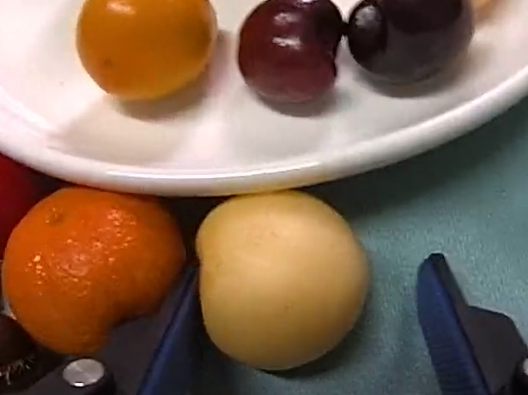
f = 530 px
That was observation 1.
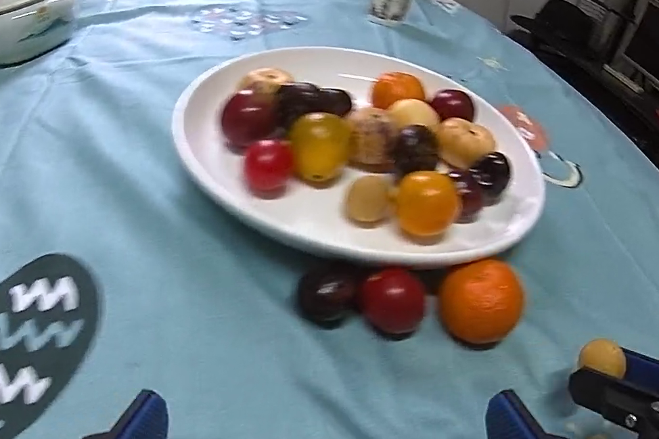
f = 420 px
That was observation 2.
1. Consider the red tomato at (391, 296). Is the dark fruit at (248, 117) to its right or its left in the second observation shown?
left
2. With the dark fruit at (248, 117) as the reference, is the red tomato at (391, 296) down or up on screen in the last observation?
down
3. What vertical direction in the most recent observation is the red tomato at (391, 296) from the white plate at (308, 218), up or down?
down
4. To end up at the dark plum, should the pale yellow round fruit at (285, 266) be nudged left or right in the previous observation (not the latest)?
right
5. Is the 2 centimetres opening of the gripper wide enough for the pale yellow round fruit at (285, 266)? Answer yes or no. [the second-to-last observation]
no
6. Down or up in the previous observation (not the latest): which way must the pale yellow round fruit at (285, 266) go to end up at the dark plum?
up
